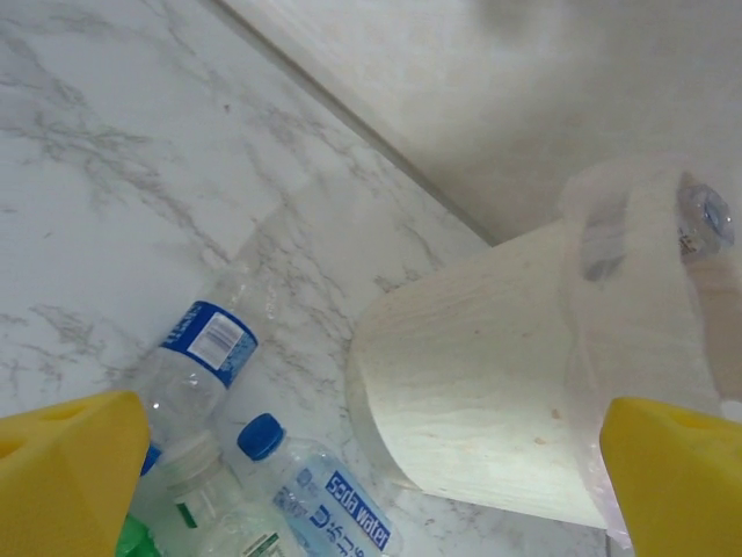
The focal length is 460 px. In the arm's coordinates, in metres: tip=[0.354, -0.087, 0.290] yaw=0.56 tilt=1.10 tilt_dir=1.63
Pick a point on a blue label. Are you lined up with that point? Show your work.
Blue label: at (210, 335)
Going straight down, the gripper lands at: (74, 440)
Offset right in the image ≈ 0.056 m
Offset up in the image ≈ 0.068 m
Image right, in the arm's axes = (cos(yaw), sin(yaw)) = (cos(0.56), sin(0.56)) = (0.847, 0.531)
Image up, in the arm's axes = (-sin(yaw), cos(yaw)) = (-0.531, 0.847)
Move = offset right × image right + offset up × image up = 0.056 × (0.847, 0.531) + 0.068 × (-0.531, 0.847) = (0.011, 0.087) m
Target = tip + move = (0.354, -0.087) + (0.011, 0.087) = (0.365, 0.000) m
Length of the move = √(0.011² + 0.087²) = 0.088 m
Lined up (within 0.02 m)? 0.088 ≥ 0.02, so no
